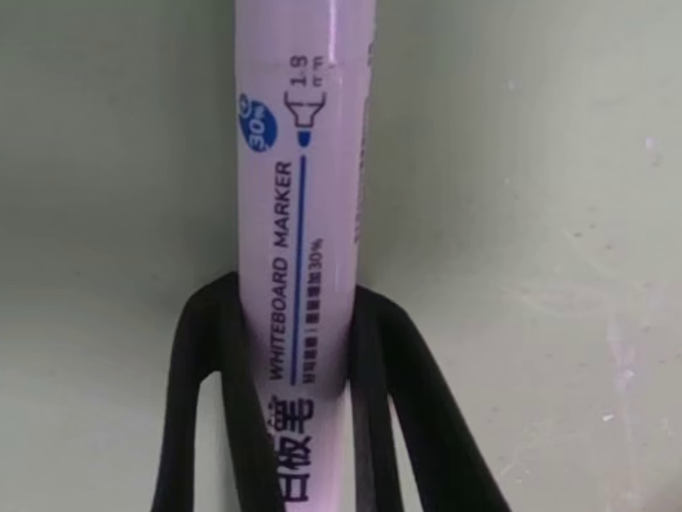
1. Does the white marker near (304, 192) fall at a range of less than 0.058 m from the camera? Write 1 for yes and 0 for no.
0
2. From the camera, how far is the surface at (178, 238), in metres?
0.118 m
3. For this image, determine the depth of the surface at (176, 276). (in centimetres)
12.1 cm
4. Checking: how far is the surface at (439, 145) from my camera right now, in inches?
4.7 in
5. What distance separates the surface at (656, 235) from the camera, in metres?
0.132 m
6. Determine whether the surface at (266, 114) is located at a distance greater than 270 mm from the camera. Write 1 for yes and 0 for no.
0
